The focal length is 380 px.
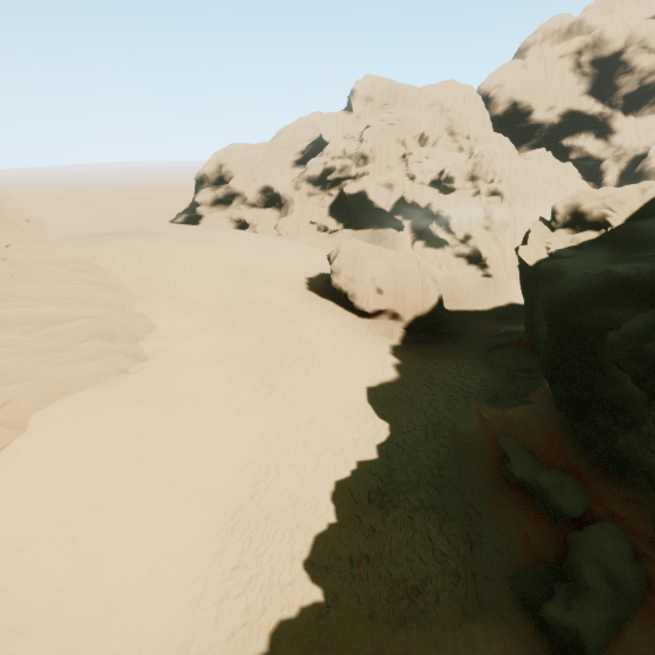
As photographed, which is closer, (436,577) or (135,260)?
(436,577)

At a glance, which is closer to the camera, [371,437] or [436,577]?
[436,577]

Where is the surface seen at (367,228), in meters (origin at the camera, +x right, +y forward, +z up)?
(6.25, 58.15, 15.46)

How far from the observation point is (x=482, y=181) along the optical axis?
4824cm

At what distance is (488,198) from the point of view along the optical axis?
45169 mm

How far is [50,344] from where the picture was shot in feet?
44.5

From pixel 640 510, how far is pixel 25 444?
1757 cm

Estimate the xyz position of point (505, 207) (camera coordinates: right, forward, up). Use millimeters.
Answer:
(20501, 42817, 13900)

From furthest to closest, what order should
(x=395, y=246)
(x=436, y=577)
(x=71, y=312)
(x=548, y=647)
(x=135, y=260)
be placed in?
(x=395, y=246) > (x=135, y=260) > (x=71, y=312) > (x=436, y=577) > (x=548, y=647)

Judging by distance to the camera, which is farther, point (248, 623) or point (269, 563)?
point (269, 563)

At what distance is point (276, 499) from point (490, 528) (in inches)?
295

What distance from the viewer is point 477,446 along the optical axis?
53.1ft

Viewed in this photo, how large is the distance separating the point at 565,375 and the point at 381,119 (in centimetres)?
6193

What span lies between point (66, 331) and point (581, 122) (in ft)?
314

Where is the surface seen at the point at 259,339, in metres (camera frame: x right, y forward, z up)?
(-3.97, 22.05, -0.65)

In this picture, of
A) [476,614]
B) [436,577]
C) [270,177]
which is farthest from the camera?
[270,177]

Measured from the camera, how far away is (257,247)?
133ft

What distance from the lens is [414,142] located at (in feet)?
211

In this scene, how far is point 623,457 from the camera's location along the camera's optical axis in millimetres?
11560

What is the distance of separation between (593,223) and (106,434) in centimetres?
2530

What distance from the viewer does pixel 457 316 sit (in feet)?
105

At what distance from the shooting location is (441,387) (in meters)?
21.6

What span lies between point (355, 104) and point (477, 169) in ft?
115
